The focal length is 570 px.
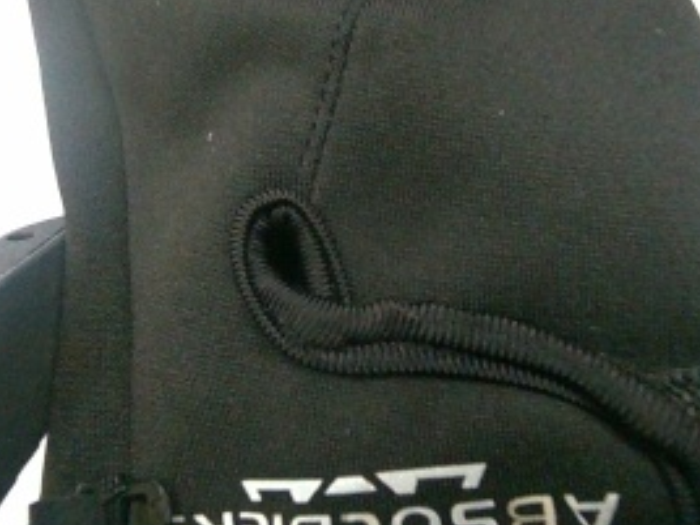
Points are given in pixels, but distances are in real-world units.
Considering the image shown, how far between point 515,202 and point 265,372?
33 millimetres

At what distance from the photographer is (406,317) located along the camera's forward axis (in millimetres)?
58

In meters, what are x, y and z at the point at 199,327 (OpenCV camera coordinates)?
(-0.017, 0.007, 0.066)

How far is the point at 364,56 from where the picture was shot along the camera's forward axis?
63mm

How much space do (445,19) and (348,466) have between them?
50mm

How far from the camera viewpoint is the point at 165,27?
0.241 feet

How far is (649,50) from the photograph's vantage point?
0.06 meters

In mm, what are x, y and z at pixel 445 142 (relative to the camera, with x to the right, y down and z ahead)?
(11, -13, 62)

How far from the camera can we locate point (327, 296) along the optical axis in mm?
61

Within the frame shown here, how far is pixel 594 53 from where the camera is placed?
6.4cm

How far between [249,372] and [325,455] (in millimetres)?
12

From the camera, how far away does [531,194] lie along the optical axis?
0.06 metres

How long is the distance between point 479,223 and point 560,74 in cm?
2.0

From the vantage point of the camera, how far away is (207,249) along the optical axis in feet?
0.22

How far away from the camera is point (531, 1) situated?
0.07 m

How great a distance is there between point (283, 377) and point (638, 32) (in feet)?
0.18

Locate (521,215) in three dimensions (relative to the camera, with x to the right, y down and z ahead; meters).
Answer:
(0.018, -0.005, 0.060)
